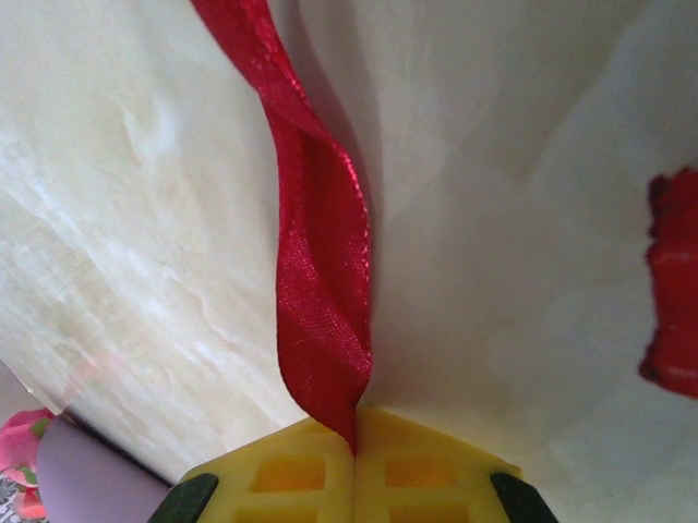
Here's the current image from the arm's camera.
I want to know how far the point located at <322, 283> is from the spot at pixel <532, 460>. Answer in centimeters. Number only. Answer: 4.7
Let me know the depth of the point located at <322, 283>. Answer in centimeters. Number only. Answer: 6.6
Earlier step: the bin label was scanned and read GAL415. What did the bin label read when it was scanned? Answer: The bin label read GAL415.
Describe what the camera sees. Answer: A yellow gripper at the bottom edge has its fingers closed at the end of a twisted red ribbon, above a pale, marbled surface. Another red item is partly visible at the right edge. In the lower left corner there is a smooth lavender object next to something pink with bits of green.
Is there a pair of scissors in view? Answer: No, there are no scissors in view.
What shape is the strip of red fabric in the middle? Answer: It is a long, narrow strip with a twist in it.
